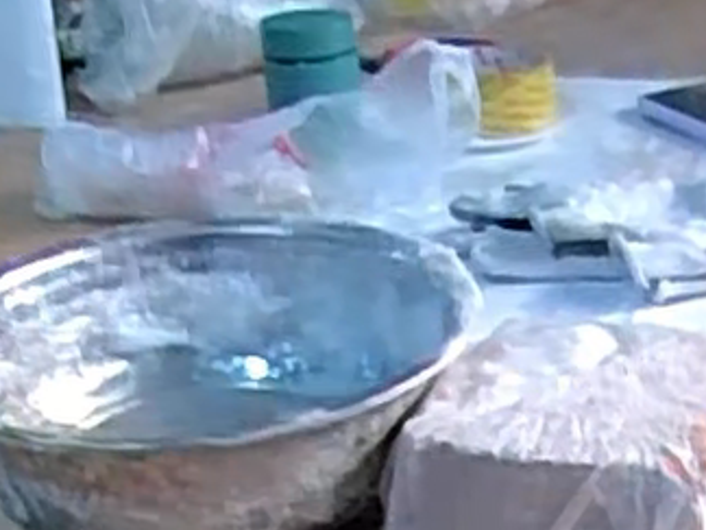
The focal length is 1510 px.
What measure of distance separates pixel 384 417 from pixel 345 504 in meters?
0.04

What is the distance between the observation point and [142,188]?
0.96 meters

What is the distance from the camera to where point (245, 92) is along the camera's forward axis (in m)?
1.30

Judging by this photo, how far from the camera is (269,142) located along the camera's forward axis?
94.1 cm

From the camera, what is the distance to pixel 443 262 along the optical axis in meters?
0.64

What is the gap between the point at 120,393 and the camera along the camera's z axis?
0.70 meters

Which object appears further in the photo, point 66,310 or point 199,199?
point 199,199

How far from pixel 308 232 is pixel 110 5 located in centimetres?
65.4

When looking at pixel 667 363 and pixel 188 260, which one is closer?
pixel 667 363

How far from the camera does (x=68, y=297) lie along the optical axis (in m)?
0.70

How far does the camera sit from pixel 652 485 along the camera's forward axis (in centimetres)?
49.6

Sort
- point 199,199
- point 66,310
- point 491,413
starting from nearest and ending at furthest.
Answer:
point 491,413 < point 66,310 < point 199,199

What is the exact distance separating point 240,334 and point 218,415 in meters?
0.04

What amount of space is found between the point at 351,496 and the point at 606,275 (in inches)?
11.52

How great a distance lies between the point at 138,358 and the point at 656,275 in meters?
0.27

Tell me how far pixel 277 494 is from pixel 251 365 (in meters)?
0.18

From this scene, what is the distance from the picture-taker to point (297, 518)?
55.2cm

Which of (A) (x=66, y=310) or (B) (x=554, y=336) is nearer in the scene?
(B) (x=554, y=336)

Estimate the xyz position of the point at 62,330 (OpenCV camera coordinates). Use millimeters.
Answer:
(-131, 30, 694)

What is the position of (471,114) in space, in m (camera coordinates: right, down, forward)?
(0.076, -0.095, 0.960)

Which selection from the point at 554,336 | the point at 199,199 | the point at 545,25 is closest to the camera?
the point at 554,336

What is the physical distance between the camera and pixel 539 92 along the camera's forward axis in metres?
1.07

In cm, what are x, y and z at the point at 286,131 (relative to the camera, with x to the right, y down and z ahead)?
(-4.0, -8.2, 94.4)
